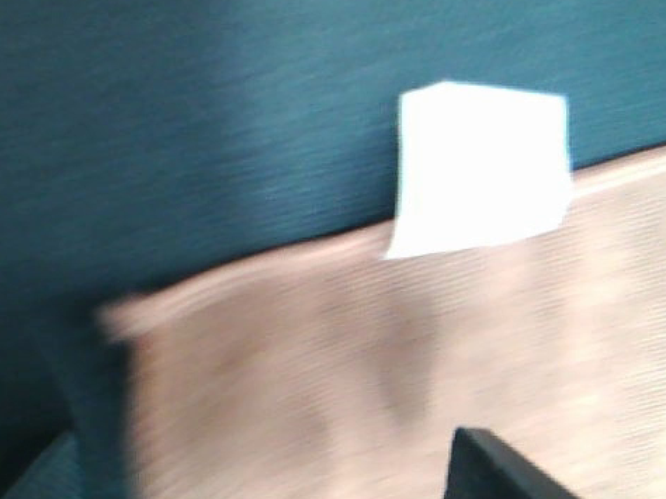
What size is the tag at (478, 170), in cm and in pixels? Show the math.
Actual size: about 3.0 cm
Opposite edges: (478, 85), (478, 248)
Size in the image = 248 - 85 = 163 px
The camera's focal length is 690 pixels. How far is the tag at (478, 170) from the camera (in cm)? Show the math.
Depth = focal length * actual size / size in the image = 690 * 3.0 / 163 = 12.7 cm
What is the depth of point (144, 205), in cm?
11.4
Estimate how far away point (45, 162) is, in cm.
10.8
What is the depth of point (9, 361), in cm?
11.2
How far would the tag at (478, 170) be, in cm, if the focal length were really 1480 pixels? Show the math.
Depth = focal length * actual size / size in the image = 1480 * 3.0 / 163 = 27.2 cm
